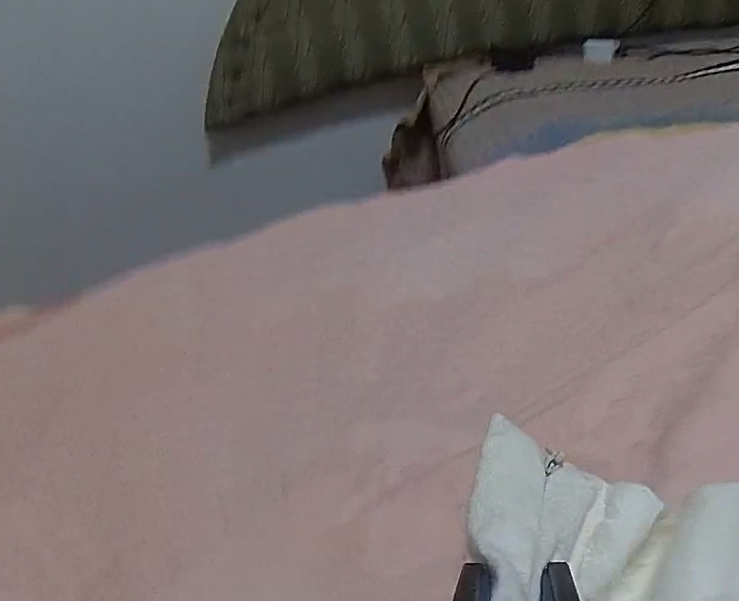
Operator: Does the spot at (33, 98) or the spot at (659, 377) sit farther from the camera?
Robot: the spot at (33, 98)
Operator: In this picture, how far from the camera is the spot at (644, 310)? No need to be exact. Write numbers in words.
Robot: twenty-eight centimetres
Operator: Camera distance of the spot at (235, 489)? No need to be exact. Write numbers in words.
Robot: twenty-six centimetres
